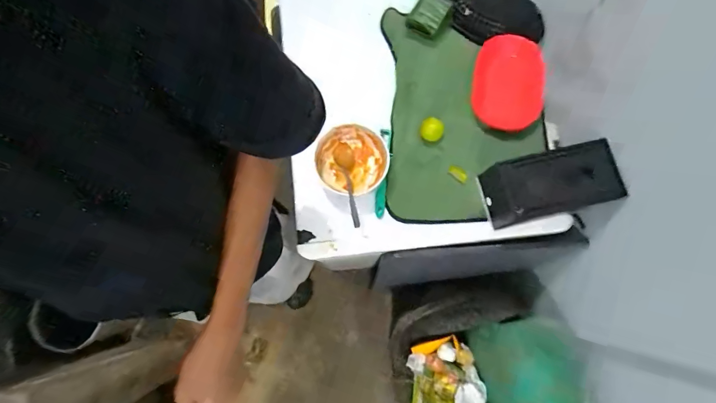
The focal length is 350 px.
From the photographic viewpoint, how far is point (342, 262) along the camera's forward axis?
118.8 cm

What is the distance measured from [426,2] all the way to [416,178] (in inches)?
13.31

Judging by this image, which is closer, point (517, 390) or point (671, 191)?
point (517, 390)

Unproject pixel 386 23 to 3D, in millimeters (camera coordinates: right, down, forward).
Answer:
(59, -367, 729)

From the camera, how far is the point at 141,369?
1023 mm

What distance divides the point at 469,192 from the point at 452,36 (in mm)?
327

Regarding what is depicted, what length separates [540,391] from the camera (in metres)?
0.690

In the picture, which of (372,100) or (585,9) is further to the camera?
(372,100)

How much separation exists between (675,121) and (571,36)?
294mm

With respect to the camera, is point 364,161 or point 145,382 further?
point 145,382

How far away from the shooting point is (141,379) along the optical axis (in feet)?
3.308

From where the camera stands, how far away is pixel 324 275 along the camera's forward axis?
1305 mm

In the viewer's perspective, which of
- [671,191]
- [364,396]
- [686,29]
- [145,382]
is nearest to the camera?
[686,29]

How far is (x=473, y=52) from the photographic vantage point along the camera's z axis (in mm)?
732

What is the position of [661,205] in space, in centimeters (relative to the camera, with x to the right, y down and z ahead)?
(76.0, 0.9, 88.7)

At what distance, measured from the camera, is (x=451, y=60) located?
77.4cm

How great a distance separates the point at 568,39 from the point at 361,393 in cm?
128.5

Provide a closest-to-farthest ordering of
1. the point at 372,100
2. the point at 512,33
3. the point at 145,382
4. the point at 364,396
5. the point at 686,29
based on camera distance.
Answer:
the point at 686,29 < the point at 512,33 < the point at 372,100 < the point at 145,382 < the point at 364,396

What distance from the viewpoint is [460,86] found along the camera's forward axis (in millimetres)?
808

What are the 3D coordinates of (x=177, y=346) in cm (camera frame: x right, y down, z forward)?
(-60.3, 48.5, 118.6)

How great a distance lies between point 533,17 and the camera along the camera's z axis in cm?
66.8

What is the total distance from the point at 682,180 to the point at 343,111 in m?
0.810

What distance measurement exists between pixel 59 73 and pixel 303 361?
49.96 inches
